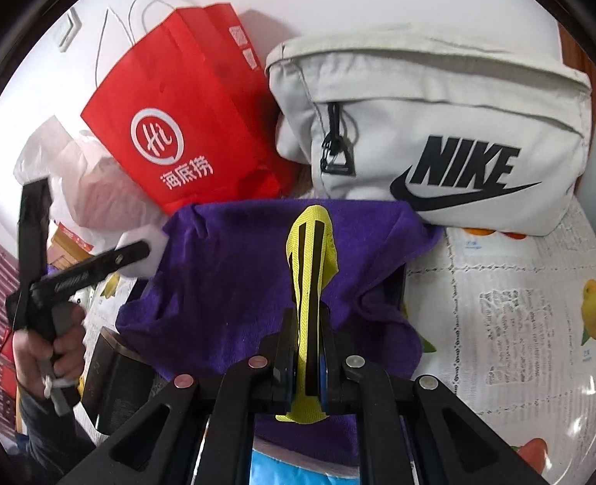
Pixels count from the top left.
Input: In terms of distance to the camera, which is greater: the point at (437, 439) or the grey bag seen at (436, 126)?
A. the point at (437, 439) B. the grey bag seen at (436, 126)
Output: B
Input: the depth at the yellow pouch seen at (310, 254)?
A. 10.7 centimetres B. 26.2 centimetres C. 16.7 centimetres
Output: A
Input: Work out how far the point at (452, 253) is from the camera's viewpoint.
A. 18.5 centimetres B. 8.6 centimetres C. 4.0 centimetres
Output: A
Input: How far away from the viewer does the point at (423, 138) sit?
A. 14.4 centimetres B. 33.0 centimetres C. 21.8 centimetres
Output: A
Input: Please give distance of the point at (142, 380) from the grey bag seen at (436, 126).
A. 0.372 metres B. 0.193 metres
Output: A
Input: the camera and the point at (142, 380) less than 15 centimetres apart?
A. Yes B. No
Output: B
